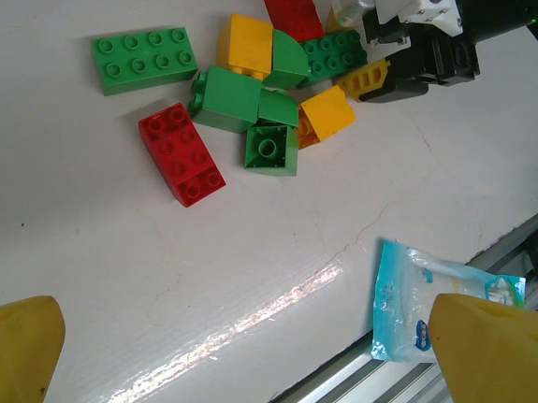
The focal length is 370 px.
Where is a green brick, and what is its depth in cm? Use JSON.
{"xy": [146, 59], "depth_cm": 23.8}
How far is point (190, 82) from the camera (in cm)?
26.7
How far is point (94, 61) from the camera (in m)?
0.230
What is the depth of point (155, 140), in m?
0.234
